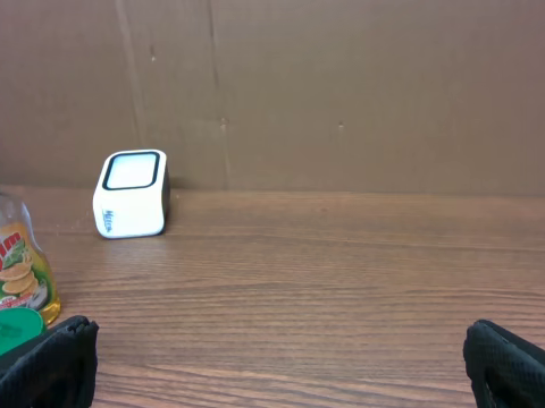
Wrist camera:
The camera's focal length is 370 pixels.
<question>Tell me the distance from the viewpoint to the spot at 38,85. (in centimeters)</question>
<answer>63.3 centimeters</answer>
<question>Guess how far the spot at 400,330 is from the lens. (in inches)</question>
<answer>13.2 inches</answer>
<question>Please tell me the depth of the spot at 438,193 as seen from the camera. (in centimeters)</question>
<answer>60.8 centimeters</answer>
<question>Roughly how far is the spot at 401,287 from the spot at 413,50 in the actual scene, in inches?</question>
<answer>13.6 inches</answer>
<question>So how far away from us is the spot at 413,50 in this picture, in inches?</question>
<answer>20.5 inches</answer>
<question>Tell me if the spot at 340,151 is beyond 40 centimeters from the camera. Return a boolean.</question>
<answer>True</answer>
